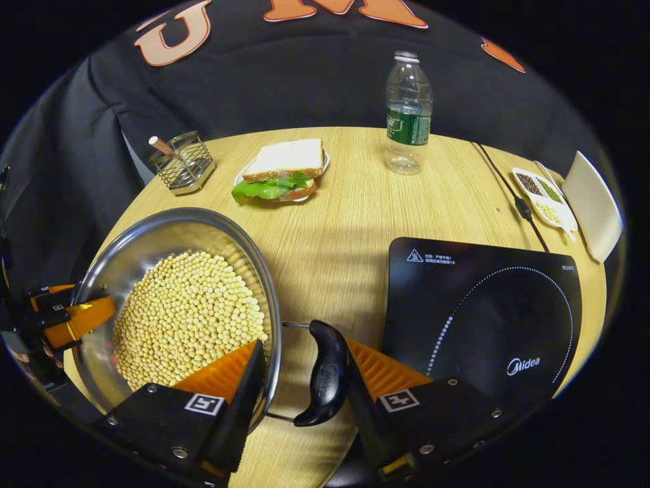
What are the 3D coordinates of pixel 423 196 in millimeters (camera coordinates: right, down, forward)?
(141, -75, 280)

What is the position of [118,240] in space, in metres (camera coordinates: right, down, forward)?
(-0.233, -0.006, 0.164)

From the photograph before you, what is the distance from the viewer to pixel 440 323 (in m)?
0.132

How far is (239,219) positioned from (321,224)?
11.6 centimetres

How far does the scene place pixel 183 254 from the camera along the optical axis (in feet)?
0.690

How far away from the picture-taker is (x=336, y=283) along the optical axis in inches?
8.49

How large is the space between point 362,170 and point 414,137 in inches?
4.18

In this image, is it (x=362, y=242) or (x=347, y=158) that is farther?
(x=347, y=158)

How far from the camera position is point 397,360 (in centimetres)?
12.1

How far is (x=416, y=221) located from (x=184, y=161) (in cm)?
37.1

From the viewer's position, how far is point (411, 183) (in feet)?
0.978

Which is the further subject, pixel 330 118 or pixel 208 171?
pixel 330 118

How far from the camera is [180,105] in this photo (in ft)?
1.384

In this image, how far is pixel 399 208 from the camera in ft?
0.887

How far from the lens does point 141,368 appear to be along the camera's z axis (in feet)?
0.418

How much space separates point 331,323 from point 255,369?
10.3 cm

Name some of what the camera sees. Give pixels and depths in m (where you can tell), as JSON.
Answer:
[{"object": "table", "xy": [336, 230], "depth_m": 0.257}, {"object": "cooktop", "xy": [485, 312]}]

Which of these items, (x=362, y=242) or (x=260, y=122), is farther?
(x=260, y=122)
